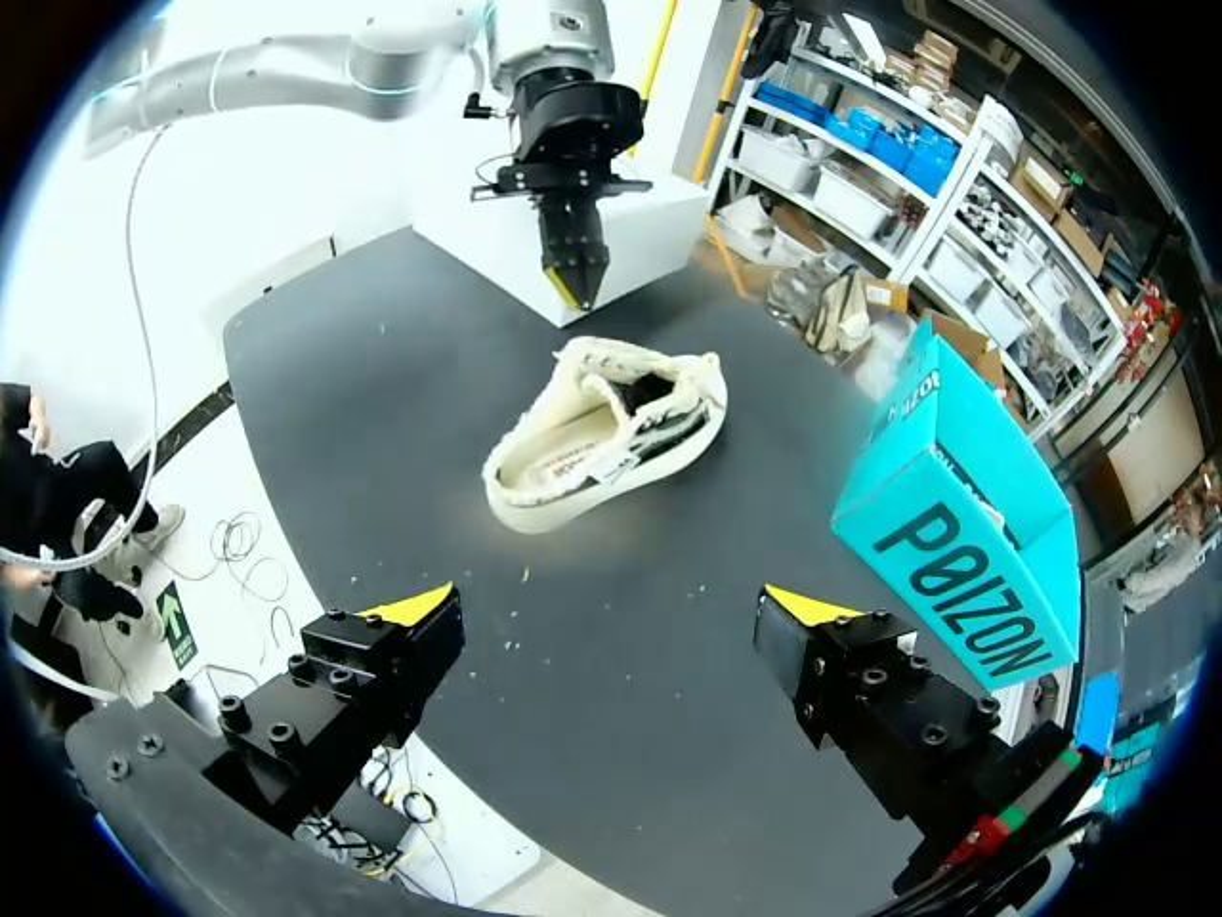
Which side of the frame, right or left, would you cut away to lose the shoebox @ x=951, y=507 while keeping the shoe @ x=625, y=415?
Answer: right
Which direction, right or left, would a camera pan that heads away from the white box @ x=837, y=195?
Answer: left
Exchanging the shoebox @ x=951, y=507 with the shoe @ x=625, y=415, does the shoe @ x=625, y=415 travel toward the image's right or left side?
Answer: right
